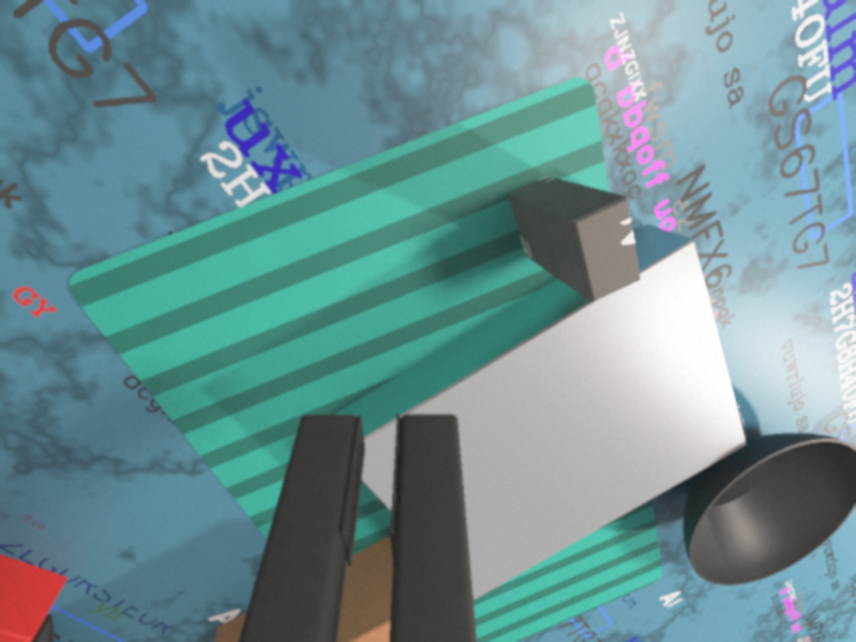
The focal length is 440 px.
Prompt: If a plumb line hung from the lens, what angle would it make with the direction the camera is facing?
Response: 27°

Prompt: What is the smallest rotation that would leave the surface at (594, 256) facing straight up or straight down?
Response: 0°

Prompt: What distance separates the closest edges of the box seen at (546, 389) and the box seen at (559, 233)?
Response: 14 mm

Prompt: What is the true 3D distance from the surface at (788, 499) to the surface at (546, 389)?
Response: 213 mm

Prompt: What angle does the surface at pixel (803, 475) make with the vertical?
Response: 45°

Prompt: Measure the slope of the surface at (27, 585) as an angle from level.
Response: 90°

